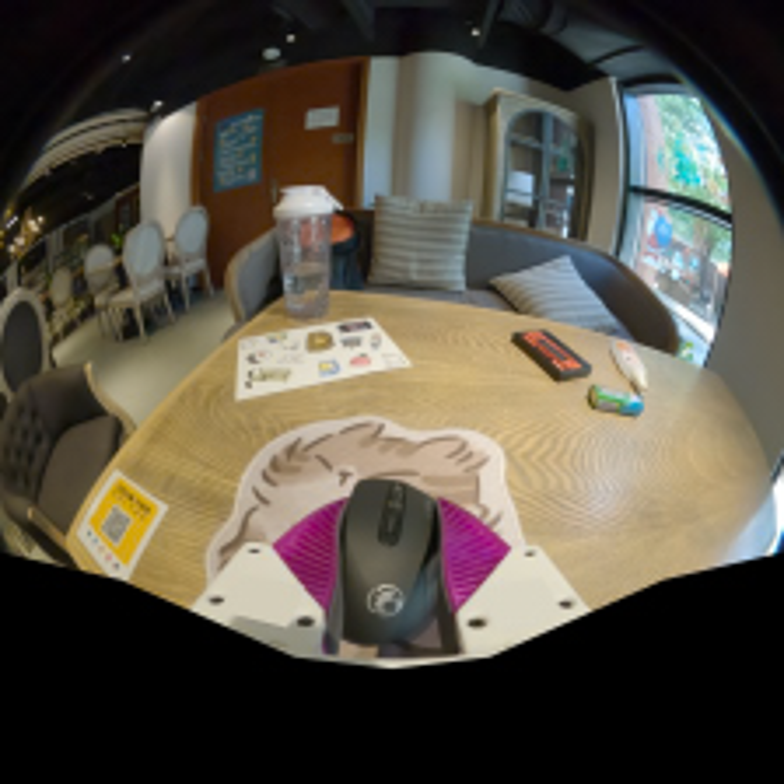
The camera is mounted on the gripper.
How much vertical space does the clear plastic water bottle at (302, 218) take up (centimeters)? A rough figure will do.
21
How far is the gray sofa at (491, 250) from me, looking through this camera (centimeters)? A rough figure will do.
125
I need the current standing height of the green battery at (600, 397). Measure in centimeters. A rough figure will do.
2
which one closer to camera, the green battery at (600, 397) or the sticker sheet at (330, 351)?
green battery
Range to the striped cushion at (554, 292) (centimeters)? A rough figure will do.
110
